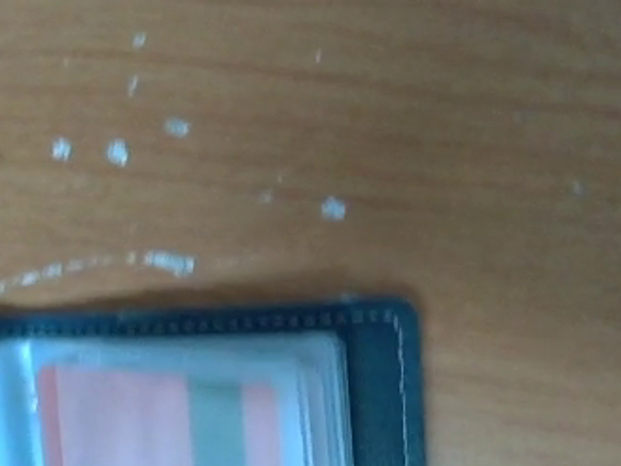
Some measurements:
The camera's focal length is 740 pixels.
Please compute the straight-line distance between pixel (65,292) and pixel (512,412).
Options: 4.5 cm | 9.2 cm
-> 9.2 cm
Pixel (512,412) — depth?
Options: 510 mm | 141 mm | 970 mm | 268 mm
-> 141 mm
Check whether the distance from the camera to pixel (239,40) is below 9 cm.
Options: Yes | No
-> No
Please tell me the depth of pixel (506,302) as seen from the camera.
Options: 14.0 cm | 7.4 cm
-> 14.0 cm
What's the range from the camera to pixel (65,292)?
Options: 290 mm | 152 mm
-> 152 mm
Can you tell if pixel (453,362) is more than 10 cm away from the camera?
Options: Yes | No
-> Yes
